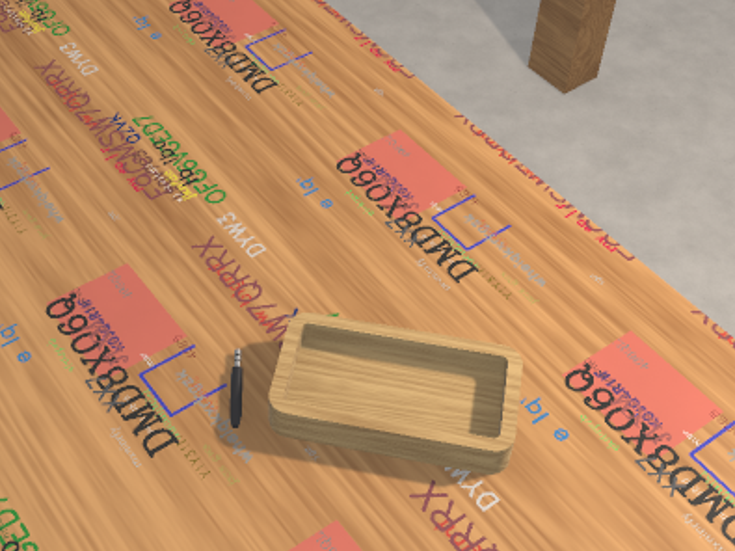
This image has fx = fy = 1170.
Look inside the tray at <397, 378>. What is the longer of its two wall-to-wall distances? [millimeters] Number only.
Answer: 118
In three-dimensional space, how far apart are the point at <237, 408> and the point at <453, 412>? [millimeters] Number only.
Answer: 120
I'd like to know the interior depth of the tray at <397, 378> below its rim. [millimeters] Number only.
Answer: 15
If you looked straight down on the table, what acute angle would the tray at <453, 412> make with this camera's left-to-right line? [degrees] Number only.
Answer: 10
